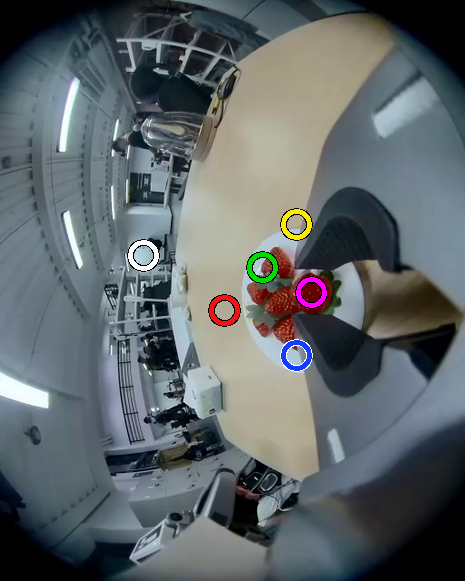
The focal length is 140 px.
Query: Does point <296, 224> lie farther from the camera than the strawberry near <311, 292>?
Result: Yes.
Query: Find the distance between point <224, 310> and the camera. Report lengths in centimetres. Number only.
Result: 28.6
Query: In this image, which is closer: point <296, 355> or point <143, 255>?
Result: point <296, 355>
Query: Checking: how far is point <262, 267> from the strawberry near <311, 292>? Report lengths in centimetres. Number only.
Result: 5.5
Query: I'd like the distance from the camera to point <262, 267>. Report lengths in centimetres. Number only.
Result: 13.6
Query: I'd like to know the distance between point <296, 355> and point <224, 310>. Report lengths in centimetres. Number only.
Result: 17.7
